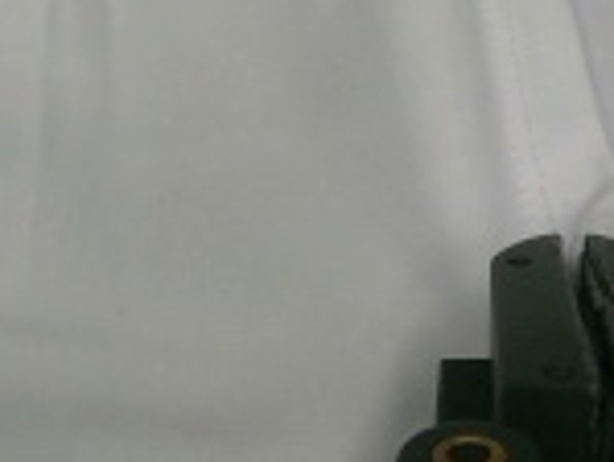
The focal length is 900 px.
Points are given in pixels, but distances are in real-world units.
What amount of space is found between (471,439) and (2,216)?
0.090 meters

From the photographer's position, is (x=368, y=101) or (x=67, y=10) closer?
(x=368, y=101)

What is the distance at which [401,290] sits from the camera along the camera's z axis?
0.111 metres

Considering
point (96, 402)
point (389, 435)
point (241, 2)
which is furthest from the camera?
point (241, 2)

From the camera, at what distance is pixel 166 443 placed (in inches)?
4.71

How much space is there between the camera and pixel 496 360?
0.080 metres

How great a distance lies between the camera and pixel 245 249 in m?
0.114

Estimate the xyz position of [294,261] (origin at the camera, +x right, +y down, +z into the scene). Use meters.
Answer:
(-0.001, 0.004, 0.113)

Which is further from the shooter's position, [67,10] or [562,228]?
[67,10]

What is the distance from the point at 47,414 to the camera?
0.123 meters

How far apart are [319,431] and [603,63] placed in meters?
0.083

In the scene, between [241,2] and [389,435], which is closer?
[389,435]

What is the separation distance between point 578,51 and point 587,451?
0.086 meters

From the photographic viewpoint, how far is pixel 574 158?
0.125 metres

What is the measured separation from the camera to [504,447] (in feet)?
0.226

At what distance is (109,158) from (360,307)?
0.048m

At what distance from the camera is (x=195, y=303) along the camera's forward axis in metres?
0.108

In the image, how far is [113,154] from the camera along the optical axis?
13.8 centimetres

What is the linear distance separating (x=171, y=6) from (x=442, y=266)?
6.9cm

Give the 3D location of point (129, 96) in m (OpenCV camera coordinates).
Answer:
(-0.025, -0.020, 0.142)

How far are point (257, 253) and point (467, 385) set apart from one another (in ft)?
0.120

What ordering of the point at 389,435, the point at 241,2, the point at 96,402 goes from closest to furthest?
the point at 389,435, the point at 96,402, the point at 241,2

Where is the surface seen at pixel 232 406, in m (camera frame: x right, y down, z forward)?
(-0.008, 0.019, 0.102)
